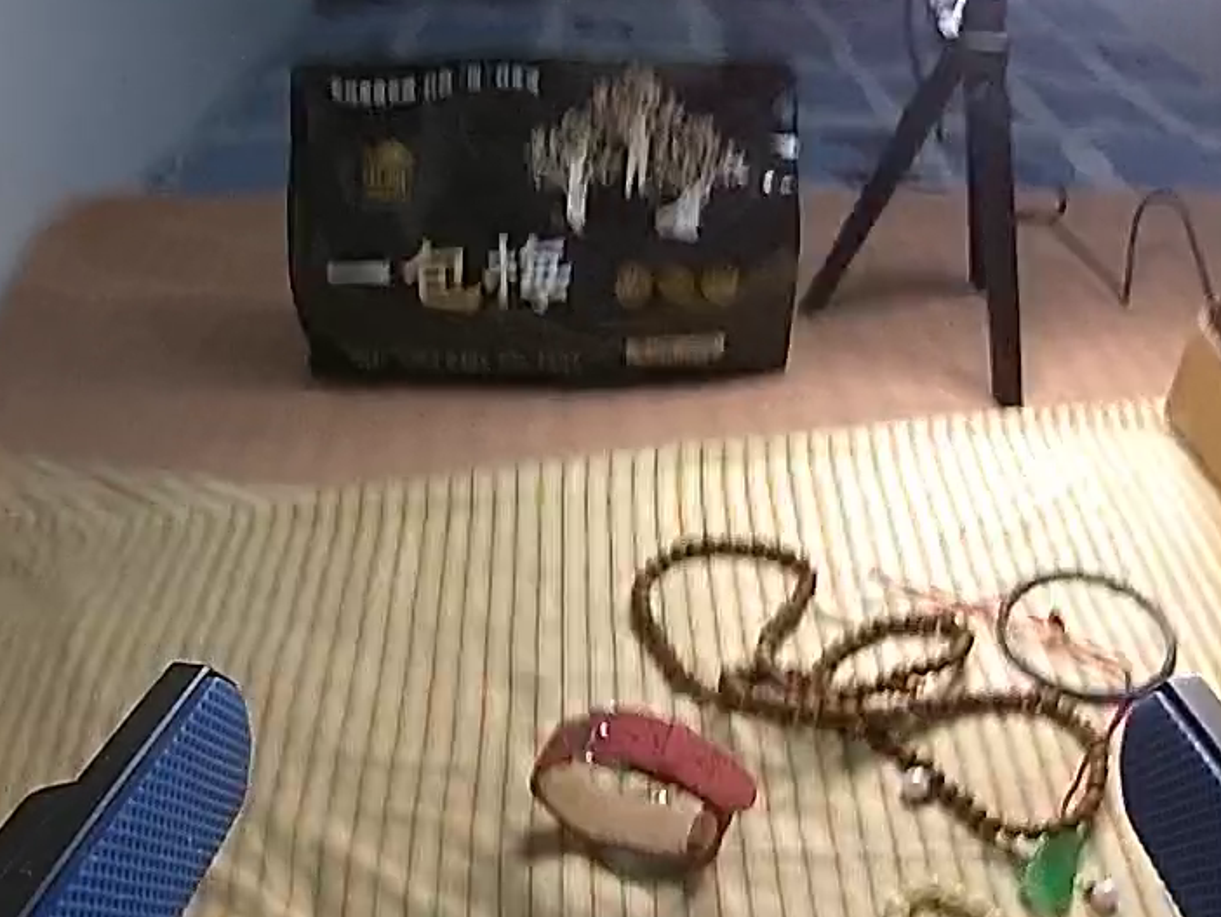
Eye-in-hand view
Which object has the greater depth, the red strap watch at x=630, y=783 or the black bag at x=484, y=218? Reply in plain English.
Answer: Seen from the camera, of the red strap watch at x=630, y=783 and the black bag at x=484, y=218 the further one is the black bag.
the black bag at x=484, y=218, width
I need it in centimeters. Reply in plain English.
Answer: The real-world width of the black bag at x=484, y=218 is close to 14.6 cm.
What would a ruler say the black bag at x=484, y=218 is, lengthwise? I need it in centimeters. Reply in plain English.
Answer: At full length, the black bag at x=484, y=218 measures close to 23.1 cm.
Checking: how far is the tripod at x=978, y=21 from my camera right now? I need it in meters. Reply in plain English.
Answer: From where the picture was taken, the tripod at x=978, y=21 is about 0.452 m away.
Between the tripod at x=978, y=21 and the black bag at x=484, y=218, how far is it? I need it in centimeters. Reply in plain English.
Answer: distance from the black bag at x=484, y=218 to the tripod at x=978, y=21 is roughly 24.0 cm
